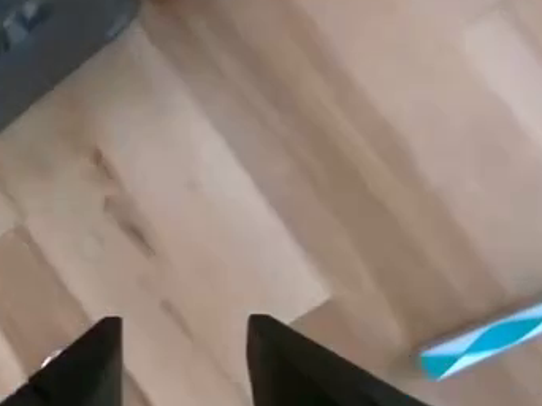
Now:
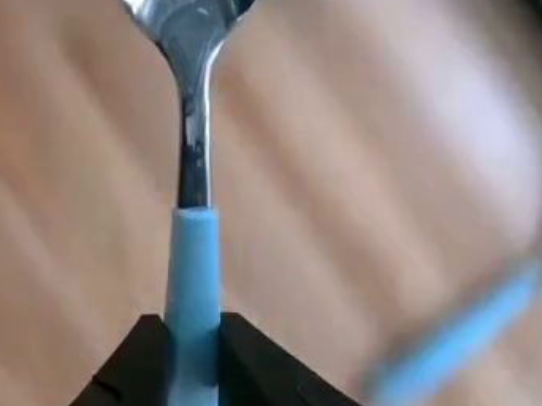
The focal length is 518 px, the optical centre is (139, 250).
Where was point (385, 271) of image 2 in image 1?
out of view
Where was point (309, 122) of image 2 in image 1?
out of view
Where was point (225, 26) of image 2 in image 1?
out of view
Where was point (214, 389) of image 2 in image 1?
on the gripper
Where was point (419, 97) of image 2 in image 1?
out of view
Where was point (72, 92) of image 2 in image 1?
out of view
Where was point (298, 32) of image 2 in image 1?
out of view
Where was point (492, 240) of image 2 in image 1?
out of view
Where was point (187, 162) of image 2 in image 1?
moved
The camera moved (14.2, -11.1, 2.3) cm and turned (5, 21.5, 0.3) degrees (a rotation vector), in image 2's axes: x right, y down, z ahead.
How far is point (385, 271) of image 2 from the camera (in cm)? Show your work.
Match in image 1: out of view, so can't triangulate
Depth by eye ≈ 21.8 cm
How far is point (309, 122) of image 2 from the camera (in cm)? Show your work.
Match in image 1: out of view, so can't triangulate
Depth by eye ≈ 21.8 cm
